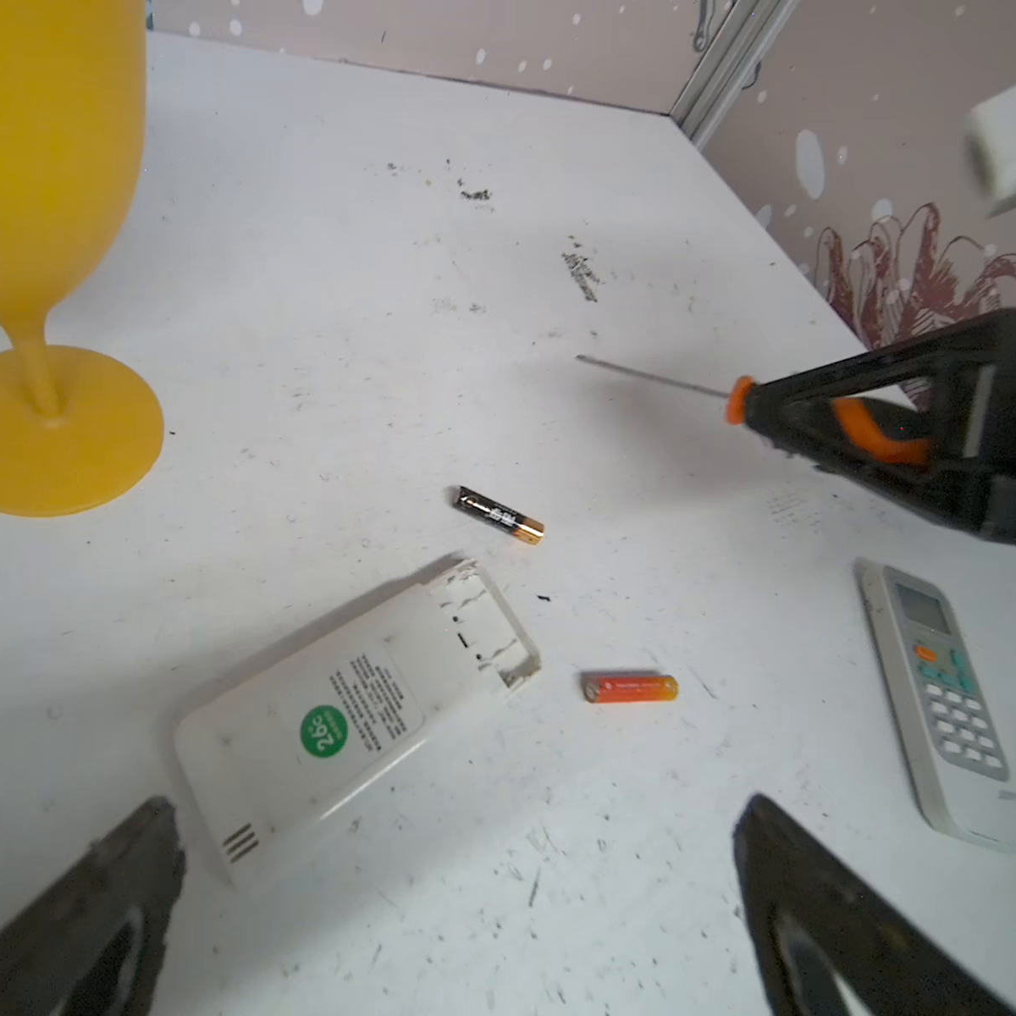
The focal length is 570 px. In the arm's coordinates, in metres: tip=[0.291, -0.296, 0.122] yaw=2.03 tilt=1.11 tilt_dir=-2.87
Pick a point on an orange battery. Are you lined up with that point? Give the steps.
Orange battery: at (605, 689)
Where the gripper would land if lowered straight down: (326, 872)
Gap right in the picture ≈ 0.106 m
Gap up in the picture ≈ 0.060 m
Picture right, in the arm's axes = (cos(yaw), sin(yaw)) = (cos(2.03), sin(2.03)) = (-0.443, 0.896)
Picture up, in the arm's axes = (-sin(yaw), cos(yaw)) = (-0.896, -0.443)
Move = gap right · picture right + gap up · picture up = 0.106 · (-0.443, 0.896) + 0.060 · (-0.896, -0.443) = (-0.101, 0.068) m
New position = tip + move = (0.291, -0.296) + (-0.101, 0.068) = (0.190, -0.228) m
Length of the move = √((-0.101)² + 0.068²) = 0.122 m
Lined up (within 0.02 m)? 0.122 ≥ 0.02, so no
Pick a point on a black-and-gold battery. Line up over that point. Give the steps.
Black-and-gold battery: at (510, 520)
Where the gripper would land if lowered straight down: (326, 872)
Gap right in the picture ≈ 0.068 m
Gap up in the picture ≈ 0.130 m
Picture right, in the arm's axes = (cos(yaw), sin(yaw)) = (cos(2.03), sin(2.03)) = (-0.443, 0.896)
Picture up, in the arm's axes = (-sin(yaw), cos(yaw)) = (-0.896, -0.443)
Move = gap right · picture right + gap up · picture up = 0.068 · (-0.443, 0.896) + 0.130 · (-0.896, -0.443) = (-0.147, 0.003) m
New position = tip + move = (0.291, -0.296) + (-0.147, 0.003) = (0.144, -0.293) m
Length of the move = √((-0.147)² + 0.003²) = 0.147 m
Lined up already (within 0.02 m)? 0.147 ≥ 0.02, so no
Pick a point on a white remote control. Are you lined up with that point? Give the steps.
White remote control: at (967, 788)
Where the gripper would land if lowered straight down: (326, 872)
Gap right in the picture ≈ 0.299 m
Gap up in the picture ≈ 0.033 m
Picture right, in the arm's axes = (cos(yaw), sin(yaw)) = (cos(2.03), sin(2.03)) = (-0.443, 0.896)
Picture up, in the arm's axes = (-sin(yaw), cos(yaw)) = (-0.896, -0.443)
Move = gap right · picture right + gap up · picture up = 0.299 · (-0.443, 0.896) + 0.033 · (-0.896, -0.443) = (-0.162, 0.253) m
New position = tip + move = (0.291, -0.296) + (-0.162, 0.253) = (0.129, -0.043) m
Length of the move = √((-0.162)² + 0.253²) = 0.300 m
Lined up (within 0.02 m)? 0.300 ≥ 0.02, so no
